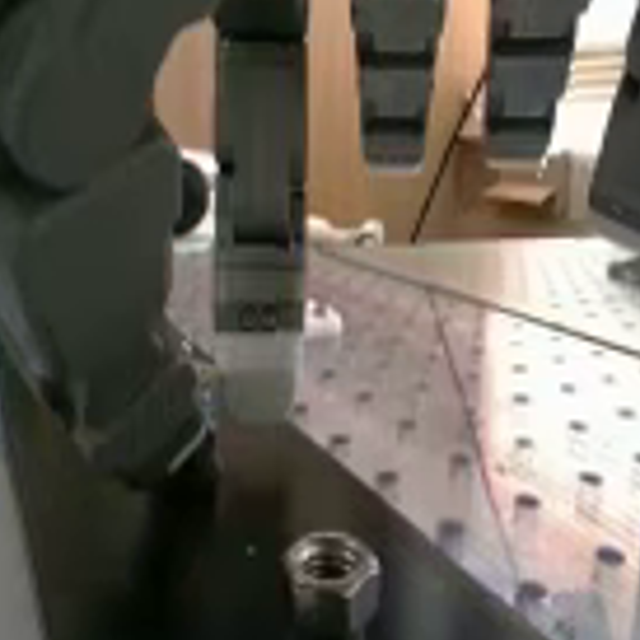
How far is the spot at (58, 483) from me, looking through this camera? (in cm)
14.6 centimetres.
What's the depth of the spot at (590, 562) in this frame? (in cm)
13.1 centimetres.
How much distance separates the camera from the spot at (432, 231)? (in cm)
351.9 centimetres.
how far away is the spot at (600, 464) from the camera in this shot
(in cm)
17.6 centimetres.
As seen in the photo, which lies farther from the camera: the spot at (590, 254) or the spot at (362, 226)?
The spot at (362, 226).
